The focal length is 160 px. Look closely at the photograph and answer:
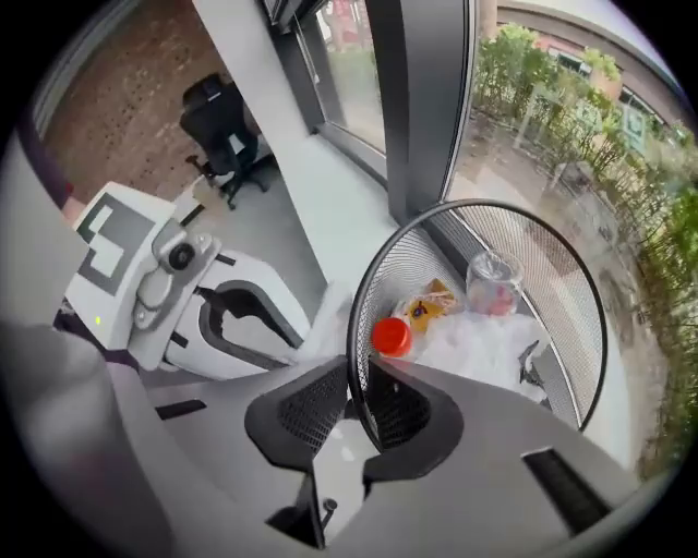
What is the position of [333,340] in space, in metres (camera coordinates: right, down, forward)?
(-0.014, 0.042, 0.106)

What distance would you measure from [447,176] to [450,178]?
0.59 inches

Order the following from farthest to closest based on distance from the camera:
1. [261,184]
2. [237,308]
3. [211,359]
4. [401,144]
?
[261,184] > [401,144] > [237,308] > [211,359]

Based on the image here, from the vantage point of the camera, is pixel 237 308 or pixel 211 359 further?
pixel 237 308

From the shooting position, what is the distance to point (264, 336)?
0.79m

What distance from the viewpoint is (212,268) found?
9.4 centimetres

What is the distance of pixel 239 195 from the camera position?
1227 millimetres

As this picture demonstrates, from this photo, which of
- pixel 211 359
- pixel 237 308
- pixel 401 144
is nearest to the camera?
pixel 211 359

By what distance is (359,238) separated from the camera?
16.65 inches

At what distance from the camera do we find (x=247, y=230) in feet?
3.46

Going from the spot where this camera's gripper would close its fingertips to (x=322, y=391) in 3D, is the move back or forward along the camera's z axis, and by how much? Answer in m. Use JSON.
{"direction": "back", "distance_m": 0.025}

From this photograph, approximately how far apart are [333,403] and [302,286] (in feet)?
2.58

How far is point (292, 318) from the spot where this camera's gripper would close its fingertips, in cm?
4.3

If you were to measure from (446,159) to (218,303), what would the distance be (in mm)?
407

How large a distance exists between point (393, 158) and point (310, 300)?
70.0 centimetres

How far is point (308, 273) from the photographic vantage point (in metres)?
0.85

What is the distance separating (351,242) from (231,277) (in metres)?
0.34

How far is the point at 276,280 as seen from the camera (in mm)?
114

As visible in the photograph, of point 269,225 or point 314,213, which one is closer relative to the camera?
point 314,213

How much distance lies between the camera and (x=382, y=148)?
470 millimetres

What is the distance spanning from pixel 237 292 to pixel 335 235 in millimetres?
361

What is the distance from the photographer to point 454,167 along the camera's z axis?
27.9 cm

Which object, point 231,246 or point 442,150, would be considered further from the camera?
point 231,246

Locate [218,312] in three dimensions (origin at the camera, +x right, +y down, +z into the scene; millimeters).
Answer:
(-94, 24, 94)

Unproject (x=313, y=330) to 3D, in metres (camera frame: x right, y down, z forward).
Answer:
(-0.028, 0.036, 0.107)

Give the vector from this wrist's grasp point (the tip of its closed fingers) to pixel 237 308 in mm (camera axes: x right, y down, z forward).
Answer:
(-87, -28, 8)

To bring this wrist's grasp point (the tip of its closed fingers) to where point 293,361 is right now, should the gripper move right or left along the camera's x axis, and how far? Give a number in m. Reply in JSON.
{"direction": "left", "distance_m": 0.034}
